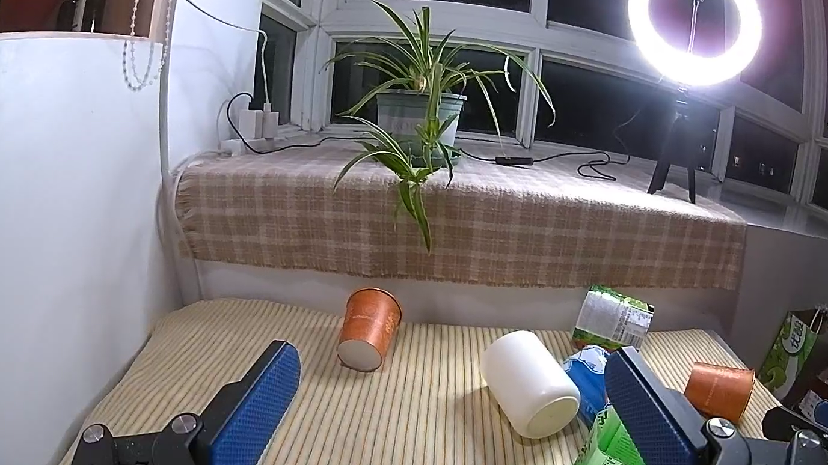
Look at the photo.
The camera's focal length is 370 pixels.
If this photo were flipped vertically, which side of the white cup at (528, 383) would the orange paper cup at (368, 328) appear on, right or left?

left

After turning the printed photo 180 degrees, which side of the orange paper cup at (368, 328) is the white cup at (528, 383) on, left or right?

left

